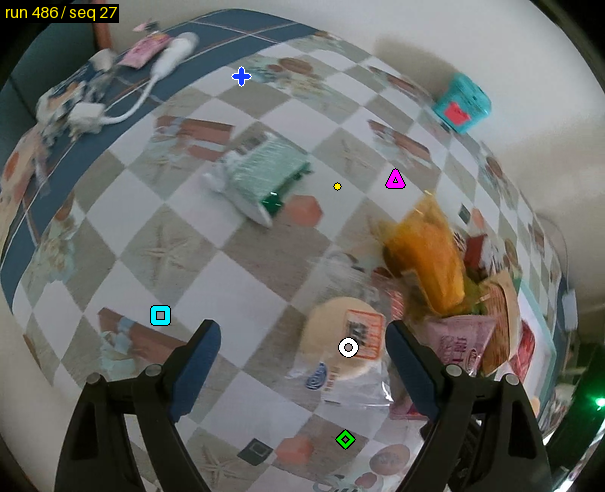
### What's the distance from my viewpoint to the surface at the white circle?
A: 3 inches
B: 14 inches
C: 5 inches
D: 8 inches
C

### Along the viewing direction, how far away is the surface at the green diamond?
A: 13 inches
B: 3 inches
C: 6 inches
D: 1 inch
C

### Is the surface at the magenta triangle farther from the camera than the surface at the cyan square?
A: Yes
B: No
A

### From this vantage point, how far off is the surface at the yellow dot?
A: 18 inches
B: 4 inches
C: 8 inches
C

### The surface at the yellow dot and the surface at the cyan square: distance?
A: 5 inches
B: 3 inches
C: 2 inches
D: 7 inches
D

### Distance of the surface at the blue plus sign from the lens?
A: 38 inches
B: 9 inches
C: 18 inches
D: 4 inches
B

